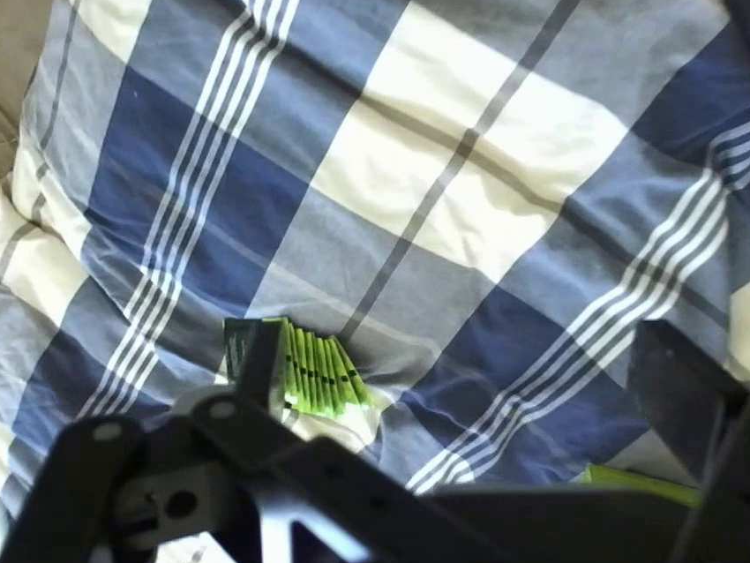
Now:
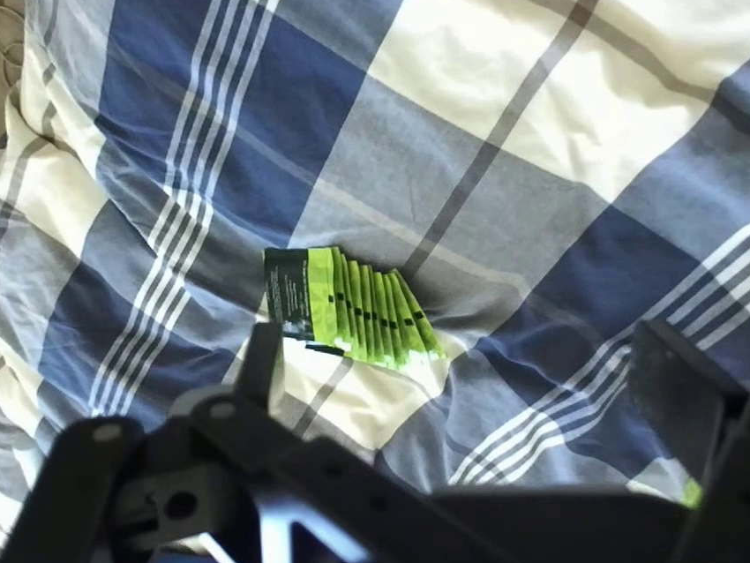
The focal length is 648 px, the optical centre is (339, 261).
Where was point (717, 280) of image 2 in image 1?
[577, 342]
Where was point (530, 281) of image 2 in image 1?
[440, 344]
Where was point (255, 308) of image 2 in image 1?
[215, 369]
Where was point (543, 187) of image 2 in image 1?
[446, 272]
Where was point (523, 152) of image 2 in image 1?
[429, 245]
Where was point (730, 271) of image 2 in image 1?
[585, 336]
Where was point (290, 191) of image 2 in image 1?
[248, 272]
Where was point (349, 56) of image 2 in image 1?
[296, 172]
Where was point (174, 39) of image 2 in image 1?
[156, 154]
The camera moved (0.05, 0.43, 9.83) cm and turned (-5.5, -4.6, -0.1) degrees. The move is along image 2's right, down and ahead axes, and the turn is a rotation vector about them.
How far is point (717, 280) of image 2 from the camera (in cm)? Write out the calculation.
In image 1: (577, 342)
Lens distortion: small
Corrected for the turn = (577, 342) rotated by (5.5, 4.6, 0.1) degrees = (636, 281)
Parallax in x = 636 - 717 = -81 px
Pixels from centre = 636 - 339 = 297 px
Depth = (focal length × move right - pixels from centre × move ahead) / parallax = (648 × 0.05 - 297 × 9.83) / (-81) = (32.4 - 2919.51) / (-81) = -2887.11 / (-81) = 35.6 cm
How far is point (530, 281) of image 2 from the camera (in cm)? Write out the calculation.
In image 1: (440, 344)
Lens distortion: small
Corrected for the turn = (440, 344) rotated by (5.5, 4.6, 0.1) degrees = (493, 282)
Parallax in x = 493 - 530 = -37 px
Pixels from centre = 493 - 339 = 154 px
Depth = (focal length × move right - pixels from centre × move ahead) / parallax = (648 × 0.05 - 154 × 9.83) / (-37) = (32.4 - 1513.82) / (-37) = -1481.42 / (-37) = 40.0 cm
